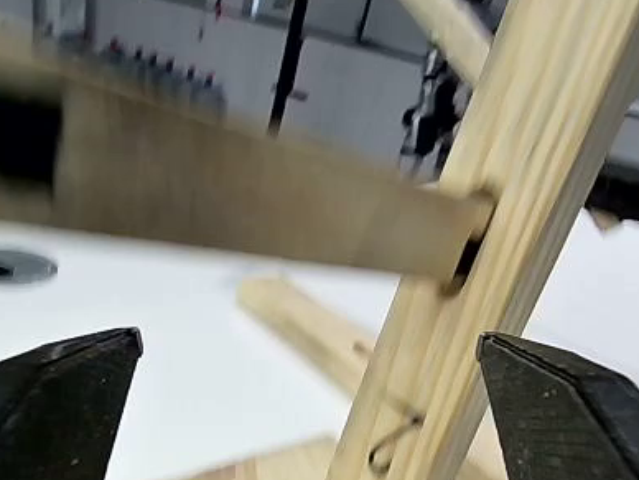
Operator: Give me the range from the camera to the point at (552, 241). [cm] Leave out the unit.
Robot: 15.4
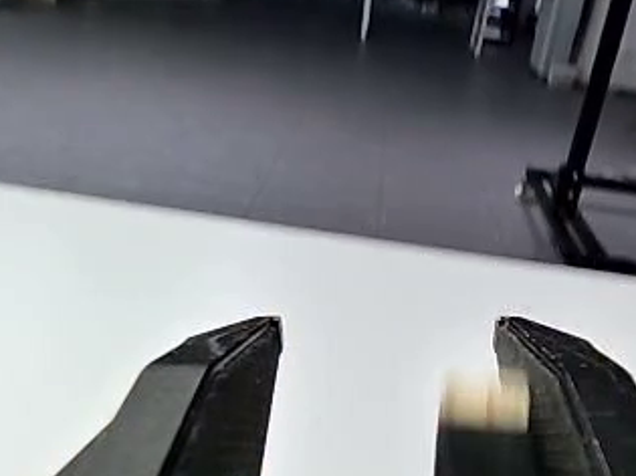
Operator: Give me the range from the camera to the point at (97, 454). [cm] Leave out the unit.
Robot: 6.6
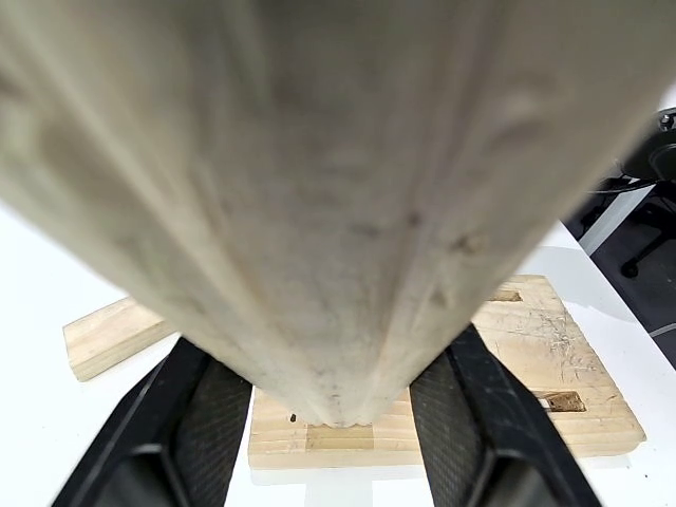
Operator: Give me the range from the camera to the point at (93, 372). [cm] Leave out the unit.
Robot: 20.4
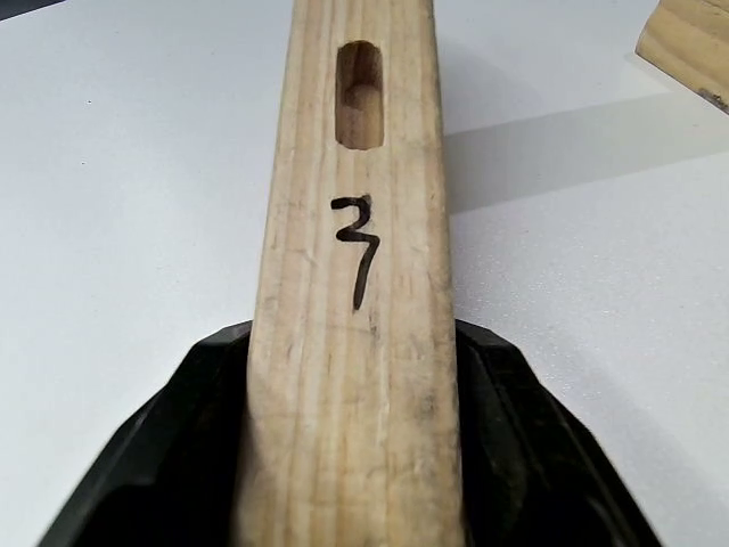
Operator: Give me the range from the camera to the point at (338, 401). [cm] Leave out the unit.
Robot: 6.5
